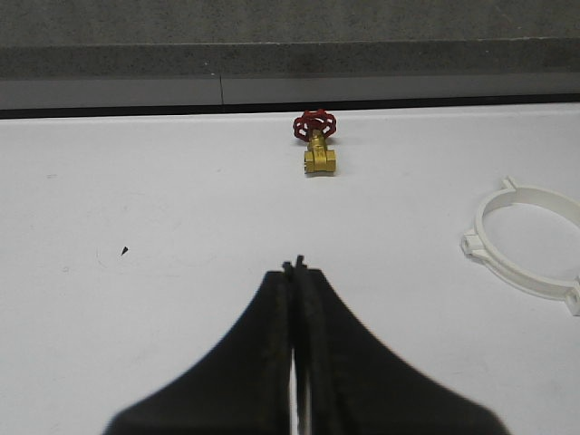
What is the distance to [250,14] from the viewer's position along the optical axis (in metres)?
0.58

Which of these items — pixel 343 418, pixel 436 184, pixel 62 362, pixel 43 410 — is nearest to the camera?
pixel 343 418

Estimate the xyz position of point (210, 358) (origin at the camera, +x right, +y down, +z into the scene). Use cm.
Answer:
(-1.4, 2.8, 7.6)

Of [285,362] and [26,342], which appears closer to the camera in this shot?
[285,362]

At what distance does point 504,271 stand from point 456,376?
0.11 m

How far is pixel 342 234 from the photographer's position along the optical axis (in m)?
0.44

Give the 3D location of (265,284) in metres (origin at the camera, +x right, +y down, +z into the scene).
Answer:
(-0.007, 0.023, 0.116)

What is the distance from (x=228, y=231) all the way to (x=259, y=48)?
0.23 m

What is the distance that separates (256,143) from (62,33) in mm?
263

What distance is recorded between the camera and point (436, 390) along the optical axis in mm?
66

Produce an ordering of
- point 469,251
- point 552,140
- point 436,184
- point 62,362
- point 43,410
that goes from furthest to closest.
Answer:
point 552,140
point 436,184
point 469,251
point 62,362
point 43,410

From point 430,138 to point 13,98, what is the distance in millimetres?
523

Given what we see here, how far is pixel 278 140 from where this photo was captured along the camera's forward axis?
0.55 meters

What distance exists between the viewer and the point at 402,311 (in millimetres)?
375

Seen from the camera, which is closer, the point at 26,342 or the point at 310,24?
the point at 26,342

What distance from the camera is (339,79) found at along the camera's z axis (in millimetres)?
568

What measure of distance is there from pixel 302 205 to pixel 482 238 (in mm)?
176

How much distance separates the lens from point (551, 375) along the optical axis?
0.33 metres

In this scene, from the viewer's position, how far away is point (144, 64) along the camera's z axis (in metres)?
0.53

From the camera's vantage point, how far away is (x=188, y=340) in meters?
0.35

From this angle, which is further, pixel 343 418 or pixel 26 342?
pixel 26 342

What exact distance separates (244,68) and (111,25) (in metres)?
0.17

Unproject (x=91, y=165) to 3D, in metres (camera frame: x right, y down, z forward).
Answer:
(-0.228, -0.036, 0.510)
